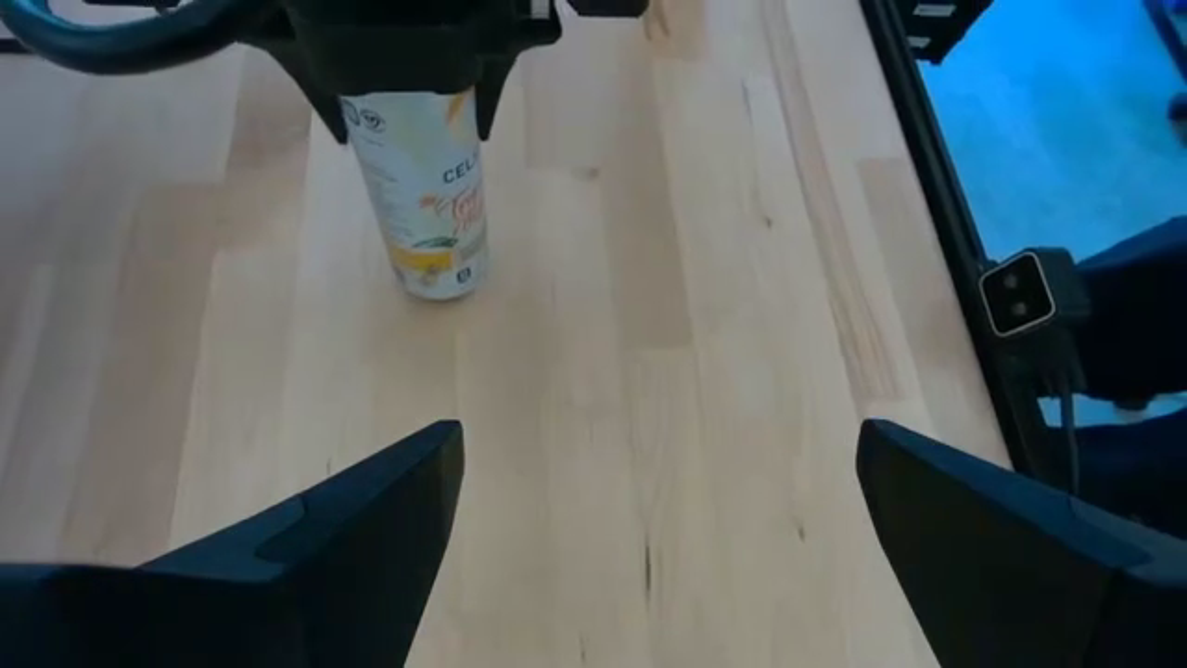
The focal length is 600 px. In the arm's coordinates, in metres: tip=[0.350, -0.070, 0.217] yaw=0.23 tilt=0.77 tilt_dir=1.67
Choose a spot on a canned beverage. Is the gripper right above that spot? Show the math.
Canned beverage: at (414, 128)
Going straight down, the gripper lands at: (568, 547)
Error right in the image ≈ -0.073 m
Error up in the image ≈ 0.149 m
Image right, in the arm's axes = (cos(yaw), sin(yaw)) = (cos(0.23), sin(0.23)) = (0.974, 0.228)
Image up, in the arm's axes = (-sin(yaw), cos(yaw)) = (-0.228, 0.974)
Move = error right × image right + error up × image up = -0.073 × (0.974, 0.228) + 0.149 × (-0.228, 0.974) = (-0.105, 0.128) m
Goal = tip + move = (0.350, -0.070) + (-0.105, 0.128) = (0.245, 0.058) m
Distance to move = √((-0.105)² + 0.128²) = 0.166 m
Lined up (within 0.02 m)? 0.166 ≥ 0.02, so no
